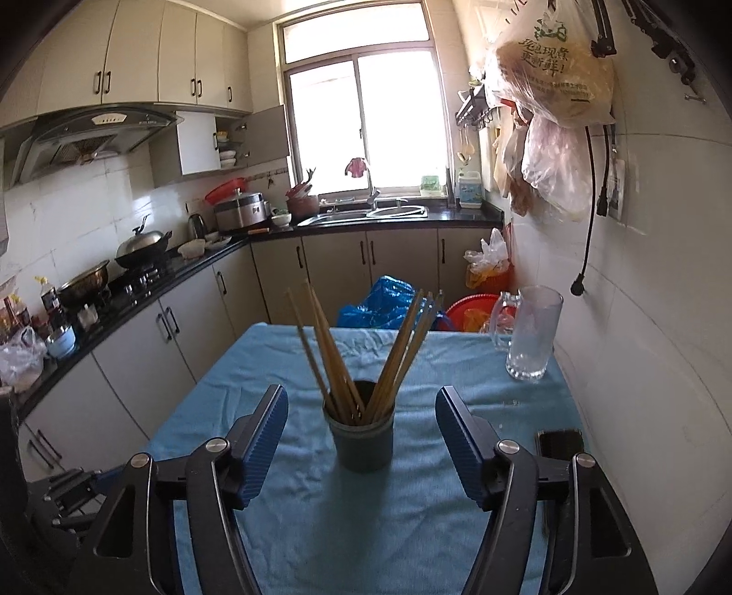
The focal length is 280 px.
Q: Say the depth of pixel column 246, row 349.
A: about 60.1 cm
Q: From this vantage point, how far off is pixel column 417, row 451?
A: about 34.6 cm
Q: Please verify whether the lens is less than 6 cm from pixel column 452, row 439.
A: no
